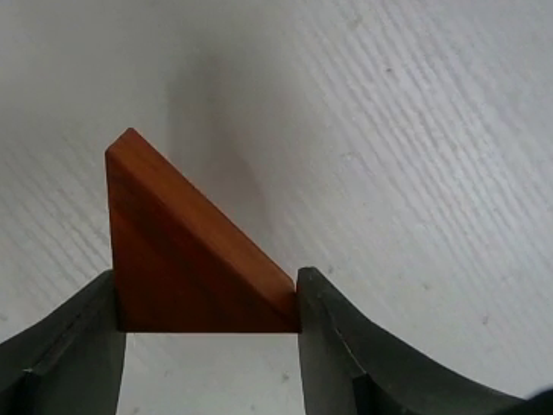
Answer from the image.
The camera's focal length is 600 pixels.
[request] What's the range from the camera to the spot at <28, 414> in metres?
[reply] 0.07 m
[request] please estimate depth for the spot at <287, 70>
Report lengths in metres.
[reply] 0.16 m
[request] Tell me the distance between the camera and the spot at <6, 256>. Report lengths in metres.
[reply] 0.18 m
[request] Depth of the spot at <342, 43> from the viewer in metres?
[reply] 0.16 m
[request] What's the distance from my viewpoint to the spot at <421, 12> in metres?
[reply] 0.16 m
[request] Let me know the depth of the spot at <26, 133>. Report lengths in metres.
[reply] 0.17 m
